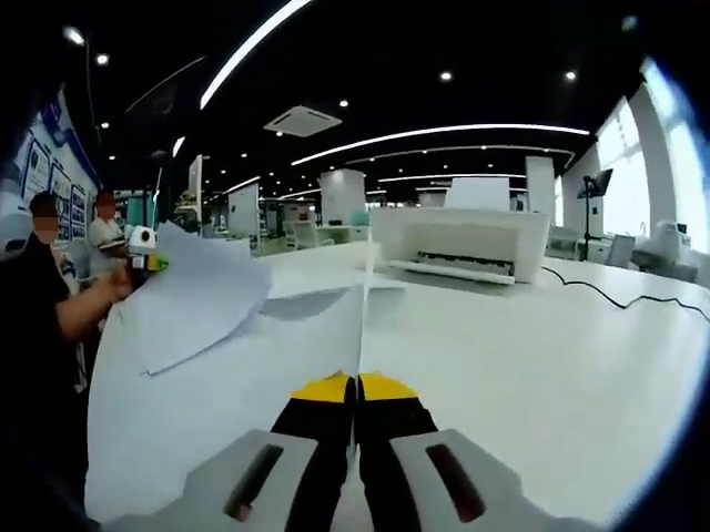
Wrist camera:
In the actual world, the surface at (181, 358) is how far from the surface at (308, 130) in centimetres? Leave out the unit.
400.8
How far away does the surface at (396, 231) sit from the point where this was shot in centimetres? Leave out the unit.
53.8
What's the distance from my viewpoint to the surface at (181, 358) in centimetres? Leave out the unit.
18.0
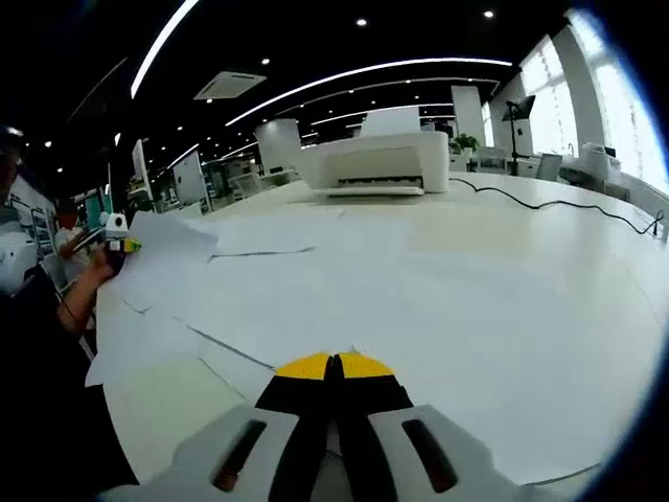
In the actual world, the surface at (457, 258) is how far from the surface at (217, 169) in centimetres? Leave out the unit.
587.2
How far away does the surface at (514, 212) sit from the point where this was shot in centimetres? Leave out the unit.
28.9
What's the distance from my viewpoint to the surface at (191, 314) in centimetres? Leave out the unit.
18.5
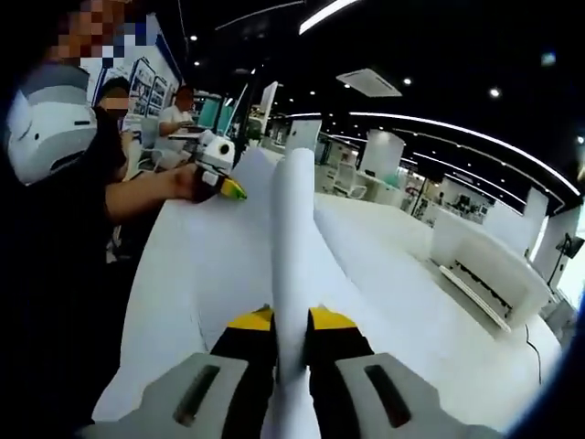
In the actual world, the surface at (422, 349) is how far from the surface at (238, 203) in centimetres? Leave out the unit.
38.1
How far away does the surface at (147, 307) sit from the point where this was shot in centimetres? Leave out the unit.
14.1
What's the distance from my viewpoint to the surface at (285, 312) in centimetres? Leave out the unit.
9.0
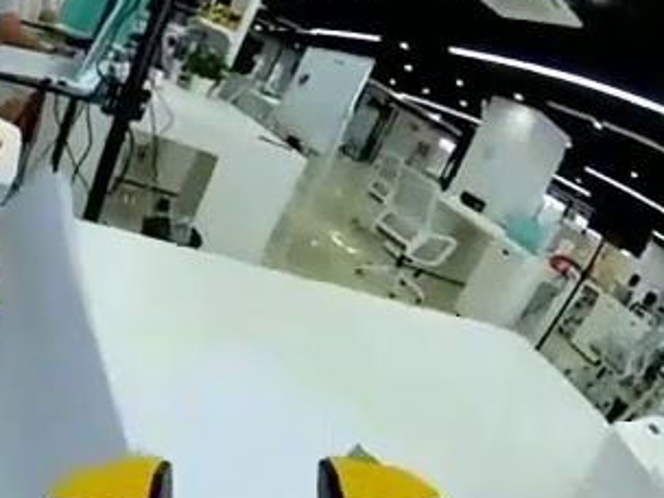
In the actual world, the surface at (3, 232) is how far from the surface at (582, 455) in centimetres? Leave out the unit.
76.8
How far away does the surface at (193, 105) sit from the point where this was shot in centimetres? Leave out the unit.
226.8
What's the distance from my viewpoint to the surface at (250, 156) in centimetres? Leave out the unit.
198.4
